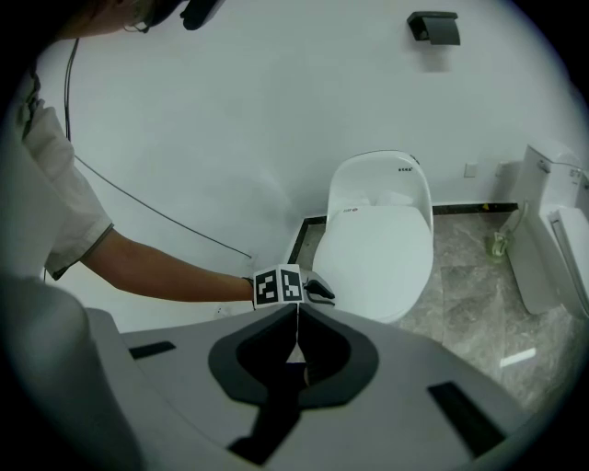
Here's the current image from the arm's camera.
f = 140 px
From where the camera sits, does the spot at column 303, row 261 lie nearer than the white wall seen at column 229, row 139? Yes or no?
no

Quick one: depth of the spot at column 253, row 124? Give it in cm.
The spot at column 253, row 124 sits about 67.4 cm away.

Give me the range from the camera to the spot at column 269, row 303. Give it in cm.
20.2 cm from the camera.

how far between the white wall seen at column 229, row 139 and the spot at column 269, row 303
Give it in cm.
88.6 cm or so.

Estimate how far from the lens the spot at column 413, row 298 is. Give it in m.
0.290 m, roughly.

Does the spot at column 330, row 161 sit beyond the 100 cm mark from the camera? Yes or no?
no

